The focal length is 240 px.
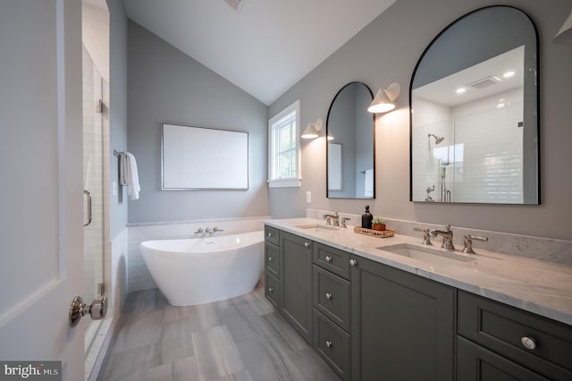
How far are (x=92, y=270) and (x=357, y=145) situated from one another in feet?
8.18

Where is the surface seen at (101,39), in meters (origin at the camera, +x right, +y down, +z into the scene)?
(-1.49, -1.22, 1.92)

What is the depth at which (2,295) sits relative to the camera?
0.35 m

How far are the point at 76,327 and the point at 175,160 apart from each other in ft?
9.25

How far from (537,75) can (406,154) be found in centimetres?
73

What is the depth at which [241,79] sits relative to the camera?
11.1ft

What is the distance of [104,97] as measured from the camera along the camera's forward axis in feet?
6.41

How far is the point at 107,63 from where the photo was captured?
6.38 ft

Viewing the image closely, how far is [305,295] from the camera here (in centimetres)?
184

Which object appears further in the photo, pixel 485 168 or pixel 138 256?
pixel 138 256

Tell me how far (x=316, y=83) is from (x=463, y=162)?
1.80 m

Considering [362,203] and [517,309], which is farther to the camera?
[362,203]

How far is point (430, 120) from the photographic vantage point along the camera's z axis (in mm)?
1556

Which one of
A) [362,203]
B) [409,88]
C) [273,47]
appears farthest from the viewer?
[273,47]

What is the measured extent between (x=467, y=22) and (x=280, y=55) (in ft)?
6.00

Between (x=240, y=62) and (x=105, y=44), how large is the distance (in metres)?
1.49

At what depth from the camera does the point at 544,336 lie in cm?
69

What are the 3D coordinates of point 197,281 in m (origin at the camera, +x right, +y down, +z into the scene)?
(-0.93, 0.96, 2.51)

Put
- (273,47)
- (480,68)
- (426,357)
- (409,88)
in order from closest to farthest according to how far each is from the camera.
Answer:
(426,357) < (480,68) < (409,88) < (273,47)

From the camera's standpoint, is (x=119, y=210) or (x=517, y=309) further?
(x=119, y=210)

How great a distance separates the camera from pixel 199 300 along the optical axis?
2.56 metres

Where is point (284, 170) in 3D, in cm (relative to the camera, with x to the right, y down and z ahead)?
(-2, -29, 341)

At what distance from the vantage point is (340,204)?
7.71ft
